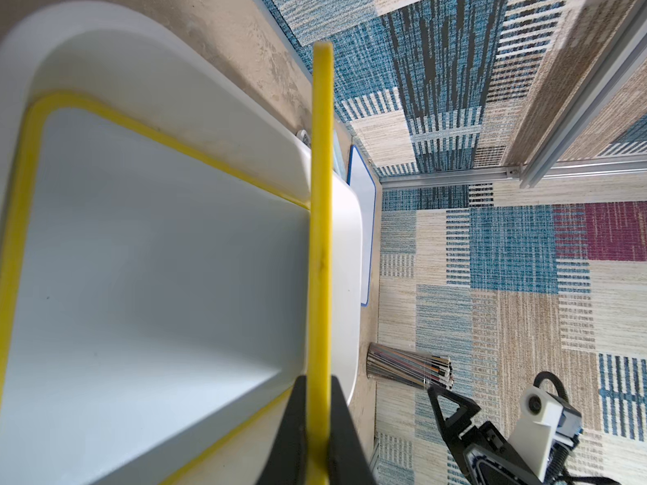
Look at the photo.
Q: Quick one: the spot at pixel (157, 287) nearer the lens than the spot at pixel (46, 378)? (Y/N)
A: N
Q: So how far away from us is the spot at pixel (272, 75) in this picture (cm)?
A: approx. 29.8 cm
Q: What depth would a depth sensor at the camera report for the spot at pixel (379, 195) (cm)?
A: approx. 81.5 cm
